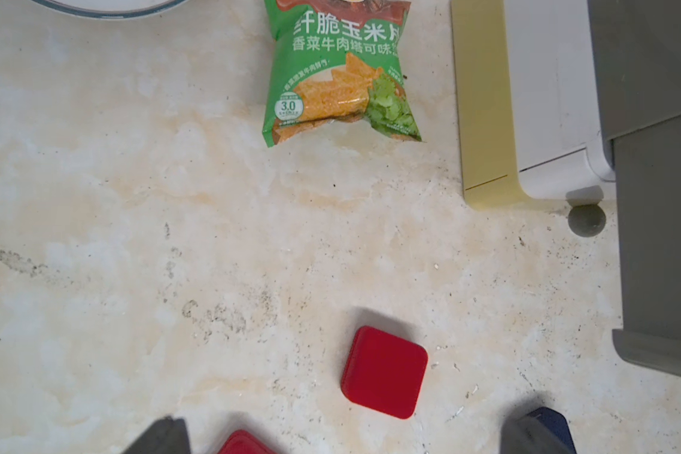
The real-world width of the red box near (385, 369) is close to 60 millimeters.
